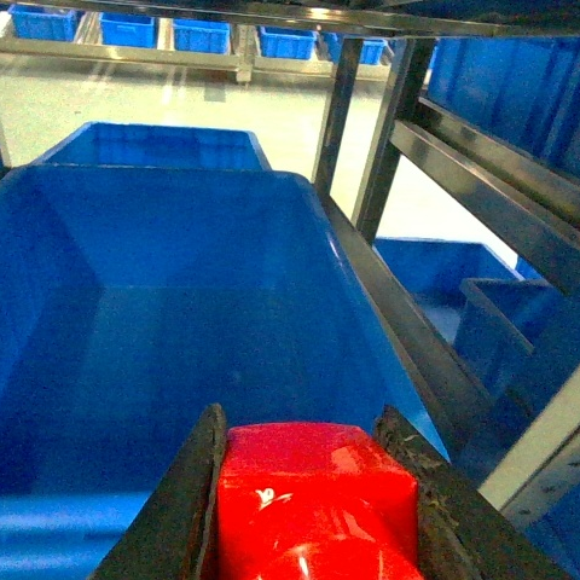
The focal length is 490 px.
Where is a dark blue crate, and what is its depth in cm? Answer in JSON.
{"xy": [97, 144], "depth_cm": 89.8}
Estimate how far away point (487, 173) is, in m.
0.639
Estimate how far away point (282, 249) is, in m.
0.596
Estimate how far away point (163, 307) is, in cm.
60.5
